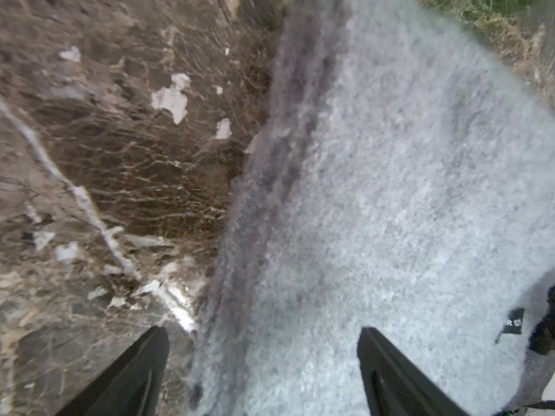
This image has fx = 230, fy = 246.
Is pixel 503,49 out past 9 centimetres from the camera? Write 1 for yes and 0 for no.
1
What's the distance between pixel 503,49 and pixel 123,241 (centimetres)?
26.9 centimetres
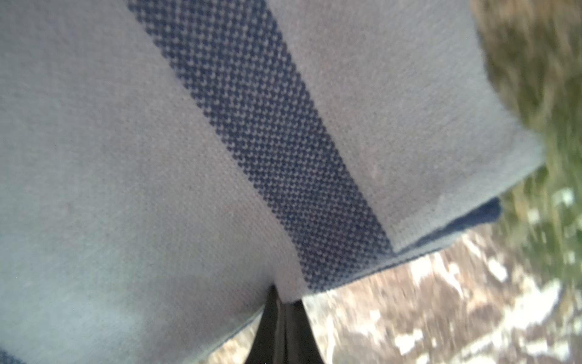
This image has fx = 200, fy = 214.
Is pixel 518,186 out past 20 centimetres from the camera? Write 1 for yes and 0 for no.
0
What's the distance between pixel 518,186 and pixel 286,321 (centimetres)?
13.6 centimetres
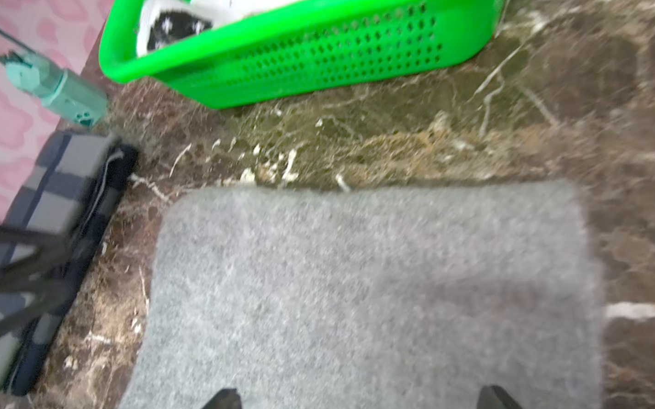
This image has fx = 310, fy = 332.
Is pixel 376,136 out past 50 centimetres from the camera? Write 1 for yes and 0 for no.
0
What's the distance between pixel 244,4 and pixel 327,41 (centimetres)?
14.4 centimetres
